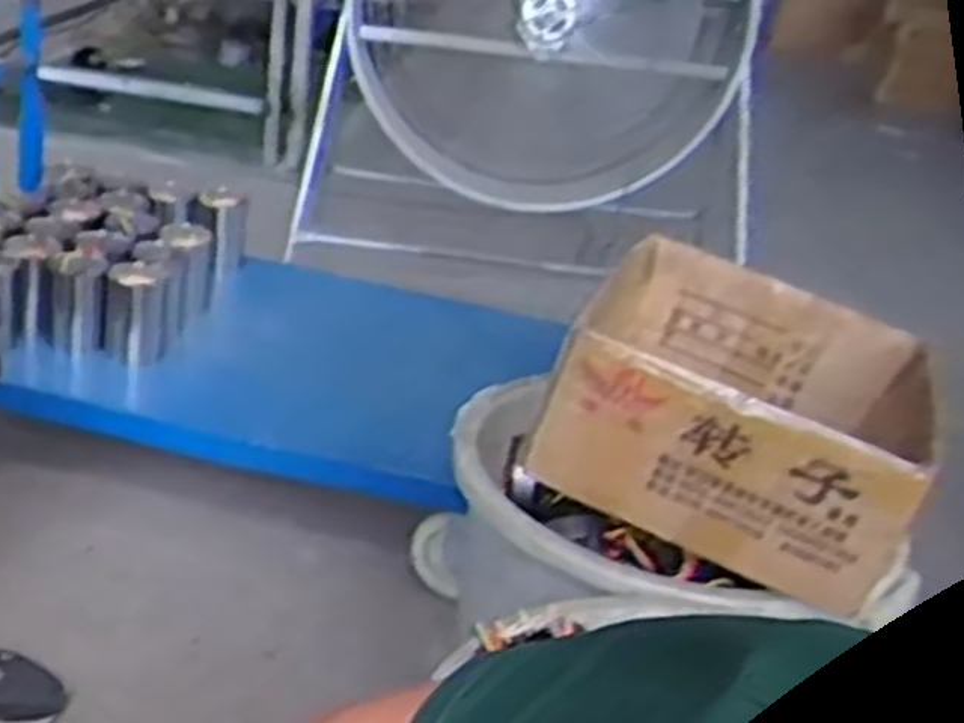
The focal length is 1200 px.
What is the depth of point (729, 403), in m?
0.970
